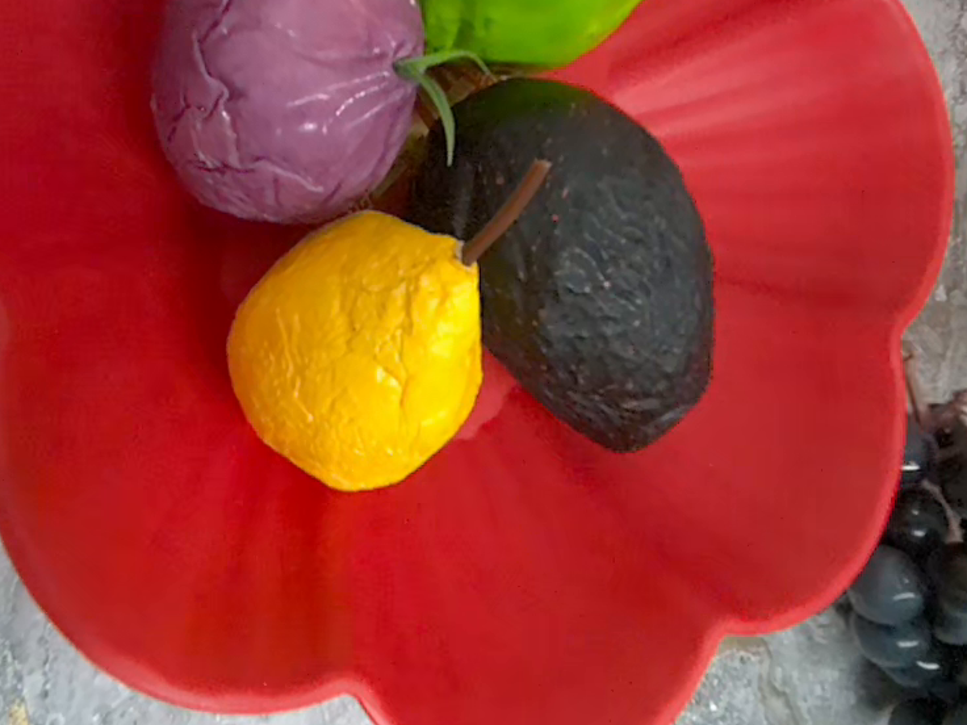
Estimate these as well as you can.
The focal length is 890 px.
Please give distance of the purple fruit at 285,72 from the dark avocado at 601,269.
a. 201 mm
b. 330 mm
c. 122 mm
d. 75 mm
d
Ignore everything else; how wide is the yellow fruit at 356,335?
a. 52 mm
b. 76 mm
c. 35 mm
a
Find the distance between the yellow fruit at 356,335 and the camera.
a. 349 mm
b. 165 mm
b
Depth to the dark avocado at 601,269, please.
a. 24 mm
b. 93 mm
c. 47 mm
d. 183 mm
d
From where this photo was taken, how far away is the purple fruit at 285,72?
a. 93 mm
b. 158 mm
b
